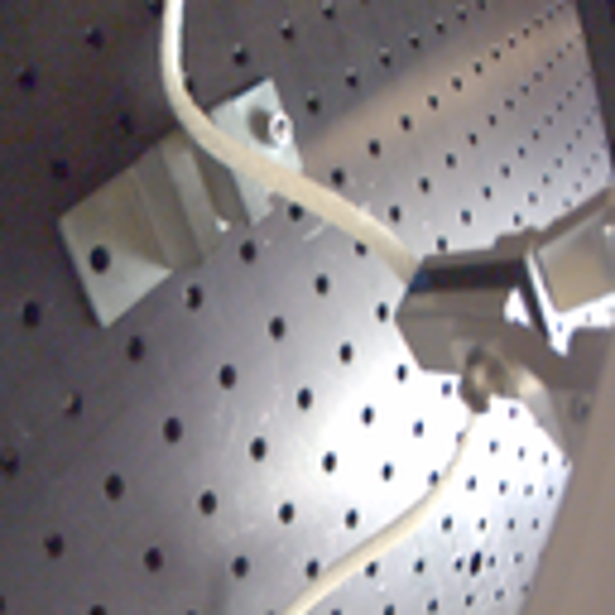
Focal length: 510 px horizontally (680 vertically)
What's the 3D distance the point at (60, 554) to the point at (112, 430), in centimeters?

3.6

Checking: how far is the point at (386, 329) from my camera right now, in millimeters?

225

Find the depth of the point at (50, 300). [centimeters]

14.0

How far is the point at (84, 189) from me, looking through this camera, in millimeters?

146

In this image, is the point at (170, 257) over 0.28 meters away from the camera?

No

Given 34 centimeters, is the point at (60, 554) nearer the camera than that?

Yes

